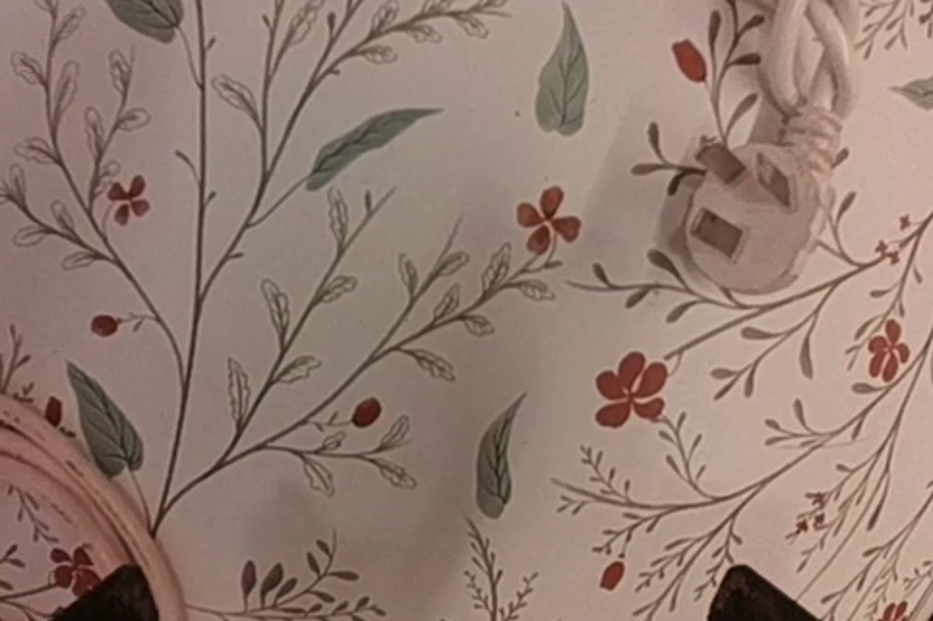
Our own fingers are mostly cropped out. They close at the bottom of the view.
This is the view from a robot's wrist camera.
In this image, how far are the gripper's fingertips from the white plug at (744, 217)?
The white plug at (744, 217) is 101 mm away.
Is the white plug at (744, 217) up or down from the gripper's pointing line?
It's up in the gripper's frame.
